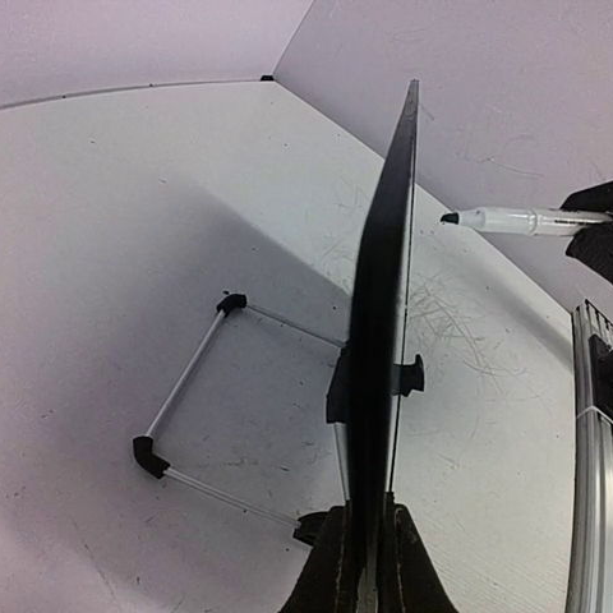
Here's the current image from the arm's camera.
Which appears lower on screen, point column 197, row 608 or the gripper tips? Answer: point column 197, row 608
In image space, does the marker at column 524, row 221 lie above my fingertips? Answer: yes
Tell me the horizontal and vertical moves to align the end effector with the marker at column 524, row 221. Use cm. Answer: right 5.1 cm, up 5.0 cm
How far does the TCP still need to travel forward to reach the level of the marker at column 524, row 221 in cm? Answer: 7.6 cm
